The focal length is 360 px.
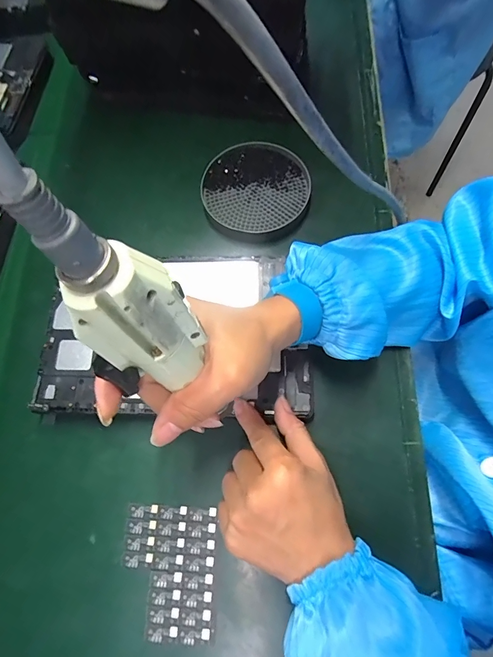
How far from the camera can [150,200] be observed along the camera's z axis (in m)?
0.399

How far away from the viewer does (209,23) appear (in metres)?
0.352

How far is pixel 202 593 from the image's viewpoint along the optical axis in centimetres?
28.4

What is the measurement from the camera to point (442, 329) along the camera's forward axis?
0.338m

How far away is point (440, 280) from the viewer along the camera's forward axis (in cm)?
29.1

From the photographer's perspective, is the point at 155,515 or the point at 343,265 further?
the point at 155,515

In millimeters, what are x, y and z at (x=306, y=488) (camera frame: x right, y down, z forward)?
(40, 106, 242)

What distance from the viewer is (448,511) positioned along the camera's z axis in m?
0.330

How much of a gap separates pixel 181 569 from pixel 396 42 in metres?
0.826

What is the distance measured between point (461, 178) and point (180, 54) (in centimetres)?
103.6

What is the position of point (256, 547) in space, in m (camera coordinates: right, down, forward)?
(0.007, 0.145, 0.240)

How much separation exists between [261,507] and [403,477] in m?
0.140

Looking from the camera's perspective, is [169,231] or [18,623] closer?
[18,623]

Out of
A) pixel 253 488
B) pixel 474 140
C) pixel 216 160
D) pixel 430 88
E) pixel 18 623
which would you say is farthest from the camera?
pixel 474 140

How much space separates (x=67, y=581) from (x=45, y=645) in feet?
0.139

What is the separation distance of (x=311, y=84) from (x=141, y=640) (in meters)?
0.560

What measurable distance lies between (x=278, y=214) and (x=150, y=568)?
343 mm

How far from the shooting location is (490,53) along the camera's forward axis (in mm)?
678

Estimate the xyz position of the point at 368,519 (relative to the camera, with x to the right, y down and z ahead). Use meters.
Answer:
(0.098, 0.152, 0.290)

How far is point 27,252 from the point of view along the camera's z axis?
1.260 ft

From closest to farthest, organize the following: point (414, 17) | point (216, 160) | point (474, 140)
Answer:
1. point (216, 160)
2. point (414, 17)
3. point (474, 140)

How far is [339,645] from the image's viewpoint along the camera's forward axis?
0.681ft

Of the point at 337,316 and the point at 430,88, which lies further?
the point at 430,88
